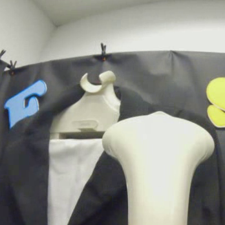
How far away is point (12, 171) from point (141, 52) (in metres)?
0.877

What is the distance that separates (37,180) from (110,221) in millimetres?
136

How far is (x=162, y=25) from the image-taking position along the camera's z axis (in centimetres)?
145.9

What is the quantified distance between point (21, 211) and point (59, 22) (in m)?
2.317

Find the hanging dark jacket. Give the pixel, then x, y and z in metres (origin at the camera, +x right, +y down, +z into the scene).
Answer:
(24, 188), at (-0.145, 0.124, 0.286)

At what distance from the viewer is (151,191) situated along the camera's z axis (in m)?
0.113

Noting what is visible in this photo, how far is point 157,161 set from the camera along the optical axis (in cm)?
12.8

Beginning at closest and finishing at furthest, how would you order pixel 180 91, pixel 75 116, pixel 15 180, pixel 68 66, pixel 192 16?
pixel 15 180
pixel 75 116
pixel 180 91
pixel 68 66
pixel 192 16

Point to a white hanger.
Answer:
[88, 107]

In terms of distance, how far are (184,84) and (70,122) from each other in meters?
0.634

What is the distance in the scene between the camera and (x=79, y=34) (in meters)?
1.831

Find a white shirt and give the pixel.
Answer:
(70,181)

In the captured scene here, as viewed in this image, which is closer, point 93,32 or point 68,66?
point 68,66

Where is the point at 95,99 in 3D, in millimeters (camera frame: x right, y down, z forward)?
(-31, -27, 374)

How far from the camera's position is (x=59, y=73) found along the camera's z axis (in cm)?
104.0

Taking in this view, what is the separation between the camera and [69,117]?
14.53 inches

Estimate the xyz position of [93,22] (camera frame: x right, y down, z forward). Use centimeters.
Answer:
(-22.9, -101.9, 185.5)

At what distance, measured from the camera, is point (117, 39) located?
5.111 ft

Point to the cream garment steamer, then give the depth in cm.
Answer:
(156, 207), 10.5 cm

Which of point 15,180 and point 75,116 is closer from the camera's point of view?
point 15,180

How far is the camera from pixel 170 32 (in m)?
1.393
